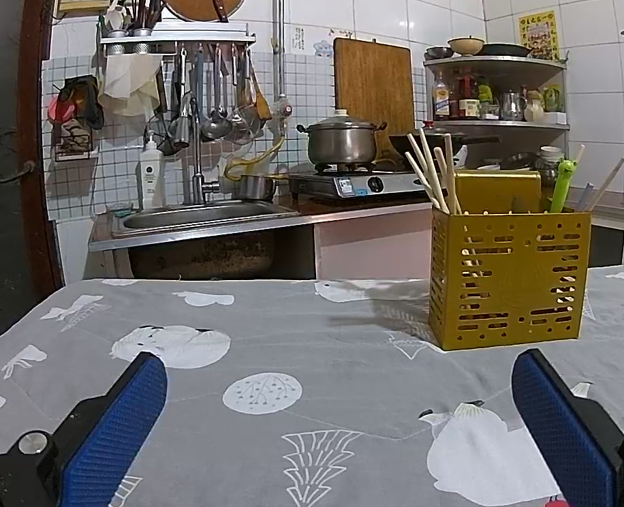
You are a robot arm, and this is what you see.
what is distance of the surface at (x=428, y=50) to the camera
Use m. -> around 1.896 m
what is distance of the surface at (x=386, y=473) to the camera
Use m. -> around 0.224 m
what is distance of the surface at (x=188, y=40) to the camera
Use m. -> around 1.355 m
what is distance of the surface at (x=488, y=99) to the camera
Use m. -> around 1.906 m
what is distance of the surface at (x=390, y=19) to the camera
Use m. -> around 1.817 m
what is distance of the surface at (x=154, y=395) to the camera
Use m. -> around 0.105 m
